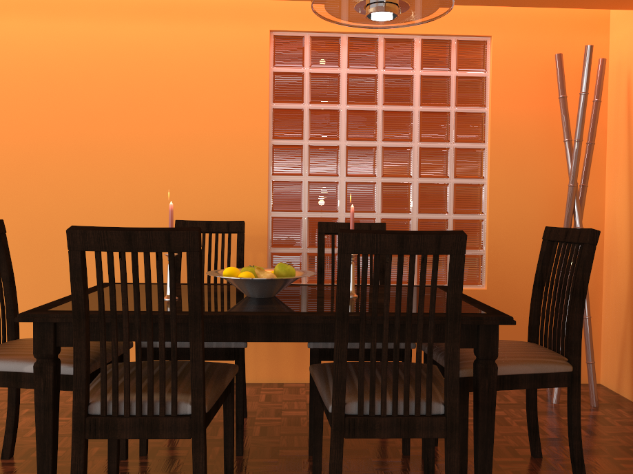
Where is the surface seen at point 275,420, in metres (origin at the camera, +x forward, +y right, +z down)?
(2.46, -0.16, 0.74)

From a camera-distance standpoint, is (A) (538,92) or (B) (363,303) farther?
(A) (538,92)

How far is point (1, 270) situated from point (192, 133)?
1195 mm

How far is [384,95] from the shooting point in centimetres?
299

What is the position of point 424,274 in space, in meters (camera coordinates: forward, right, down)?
(1.35, 0.24, 0.08)

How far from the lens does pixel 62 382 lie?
5.65ft

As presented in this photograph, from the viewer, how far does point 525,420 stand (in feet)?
8.18

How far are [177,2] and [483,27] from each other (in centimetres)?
149

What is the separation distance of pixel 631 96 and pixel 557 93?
0.33 m

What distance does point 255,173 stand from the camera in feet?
9.70

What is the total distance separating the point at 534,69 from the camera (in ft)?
9.80

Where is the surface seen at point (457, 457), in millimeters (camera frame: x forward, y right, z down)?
(1394, 322, 504)

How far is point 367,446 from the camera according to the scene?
219 centimetres

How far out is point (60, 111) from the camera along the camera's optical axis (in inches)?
115

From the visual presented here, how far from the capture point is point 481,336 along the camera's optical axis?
1593mm

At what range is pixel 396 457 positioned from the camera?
2103 millimetres

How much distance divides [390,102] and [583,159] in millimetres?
994

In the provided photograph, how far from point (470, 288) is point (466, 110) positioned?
88cm

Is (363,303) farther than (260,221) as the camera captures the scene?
No

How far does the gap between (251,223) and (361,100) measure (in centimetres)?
81

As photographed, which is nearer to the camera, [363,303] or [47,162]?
[363,303]
